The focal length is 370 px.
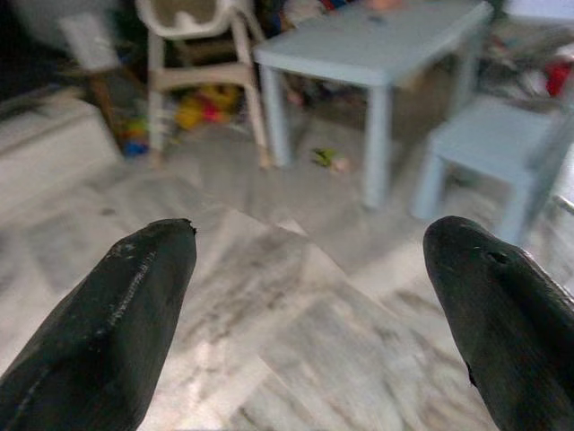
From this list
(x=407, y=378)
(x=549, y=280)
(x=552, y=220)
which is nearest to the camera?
(x=549, y=280)

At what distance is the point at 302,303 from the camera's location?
98.1 cm

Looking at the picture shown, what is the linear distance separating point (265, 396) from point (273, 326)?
17.1cm

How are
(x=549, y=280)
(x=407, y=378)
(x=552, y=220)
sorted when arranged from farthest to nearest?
(x=552, y=220)
(x=407, y=378)
(x=549, y=280)

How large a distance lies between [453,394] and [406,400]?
0.340 ft

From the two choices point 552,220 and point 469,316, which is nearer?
point 469,316

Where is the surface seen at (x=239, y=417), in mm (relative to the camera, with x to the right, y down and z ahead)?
(-112, 443, 792)

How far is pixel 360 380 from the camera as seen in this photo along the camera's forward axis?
2.720ft

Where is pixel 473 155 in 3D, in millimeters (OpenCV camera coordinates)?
(476, -152, 949)

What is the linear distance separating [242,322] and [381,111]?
0.690m

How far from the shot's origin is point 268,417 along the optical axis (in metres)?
0.789

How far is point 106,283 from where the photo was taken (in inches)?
2.56

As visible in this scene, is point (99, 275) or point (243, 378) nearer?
point (99, 275)

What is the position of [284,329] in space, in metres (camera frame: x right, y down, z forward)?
(-0.016, 0.293, 0.929)

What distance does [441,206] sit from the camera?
3.965 ft

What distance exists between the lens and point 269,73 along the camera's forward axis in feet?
4.074

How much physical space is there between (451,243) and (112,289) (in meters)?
0.073

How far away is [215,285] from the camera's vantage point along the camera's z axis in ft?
3.437

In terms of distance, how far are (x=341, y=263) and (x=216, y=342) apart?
1.342 ft

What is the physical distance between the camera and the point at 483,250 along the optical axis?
0.076 meters

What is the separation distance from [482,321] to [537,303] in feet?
0.045

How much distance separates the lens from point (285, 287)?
102.3cm

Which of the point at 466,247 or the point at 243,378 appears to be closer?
the point at 466,247
